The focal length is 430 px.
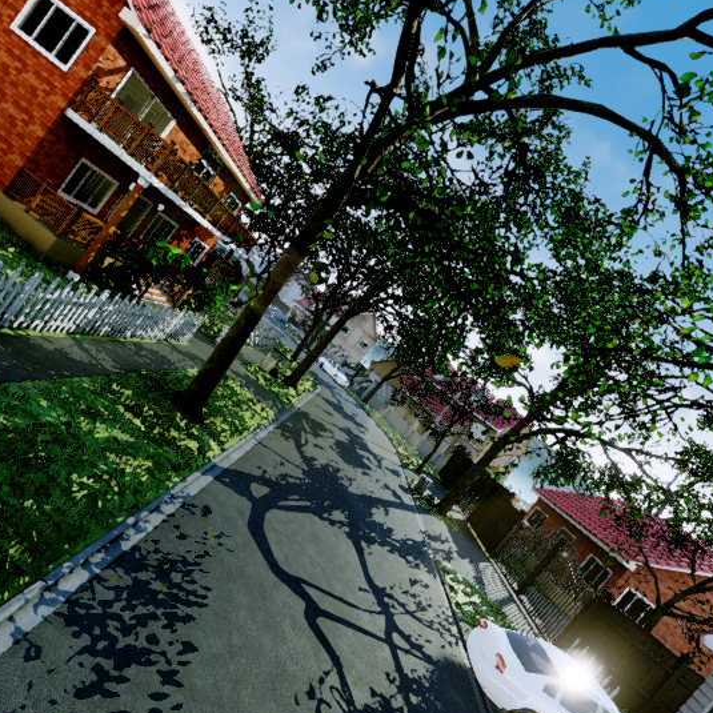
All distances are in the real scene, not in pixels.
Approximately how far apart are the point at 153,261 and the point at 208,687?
13.1 m

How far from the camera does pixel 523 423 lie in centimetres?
2043

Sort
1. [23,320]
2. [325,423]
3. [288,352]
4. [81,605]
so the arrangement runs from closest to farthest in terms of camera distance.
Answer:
[81,605] < [23,320] < [325,423] < [288,352]

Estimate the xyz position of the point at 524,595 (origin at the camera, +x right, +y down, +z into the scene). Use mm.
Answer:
(6884, 9853, 17465)

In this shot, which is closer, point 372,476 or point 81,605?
point 81,605

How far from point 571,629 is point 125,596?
530 inches

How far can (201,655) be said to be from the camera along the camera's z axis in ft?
15.1

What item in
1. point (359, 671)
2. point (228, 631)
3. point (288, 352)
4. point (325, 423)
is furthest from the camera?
point (288, 352)

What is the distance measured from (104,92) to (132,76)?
24.7 ft

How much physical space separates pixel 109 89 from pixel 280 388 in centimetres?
1262

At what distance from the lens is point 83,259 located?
11920mm

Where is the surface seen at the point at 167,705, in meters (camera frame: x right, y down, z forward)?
(-1.79, 3.31, 3.88)

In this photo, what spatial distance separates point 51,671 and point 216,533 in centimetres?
333

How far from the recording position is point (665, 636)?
65.0ft

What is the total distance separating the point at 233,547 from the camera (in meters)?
6.78

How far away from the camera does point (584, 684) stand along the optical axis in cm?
802

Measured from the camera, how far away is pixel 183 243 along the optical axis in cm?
2157

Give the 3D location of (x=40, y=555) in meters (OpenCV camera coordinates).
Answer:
(-3.28, 2.07, 4.26)

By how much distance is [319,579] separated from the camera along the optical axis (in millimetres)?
7745

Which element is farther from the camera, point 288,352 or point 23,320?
point 288,352

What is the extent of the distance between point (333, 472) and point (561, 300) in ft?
47.5

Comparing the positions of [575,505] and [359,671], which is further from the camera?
[575,505]

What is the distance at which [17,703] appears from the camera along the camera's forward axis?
3.13 metres
